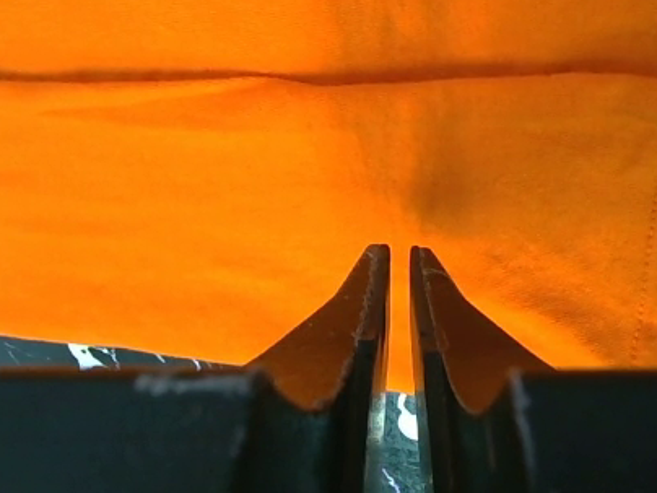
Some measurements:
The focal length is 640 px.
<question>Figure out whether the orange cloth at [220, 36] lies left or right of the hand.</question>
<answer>Left</answer>
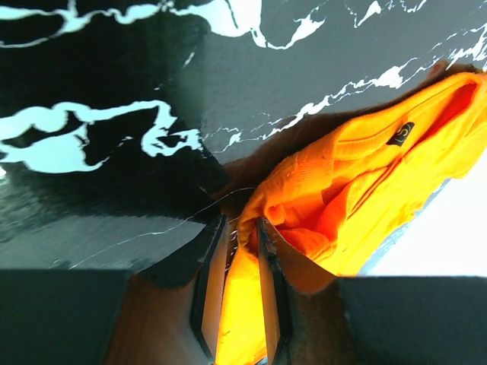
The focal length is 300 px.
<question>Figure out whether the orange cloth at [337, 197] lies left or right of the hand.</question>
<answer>Right</answer>
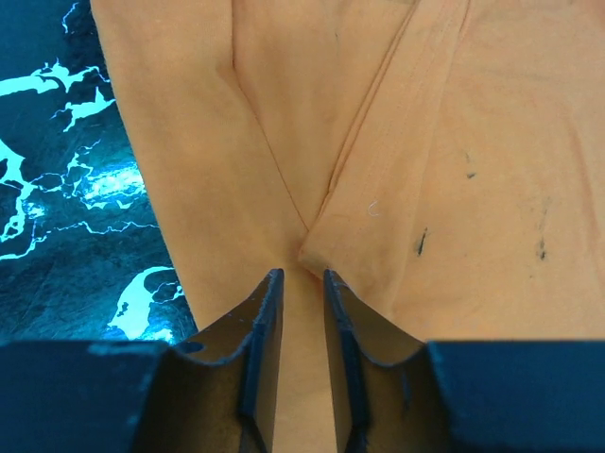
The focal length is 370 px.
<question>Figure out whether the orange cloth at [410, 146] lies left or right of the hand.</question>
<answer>Right</answer>
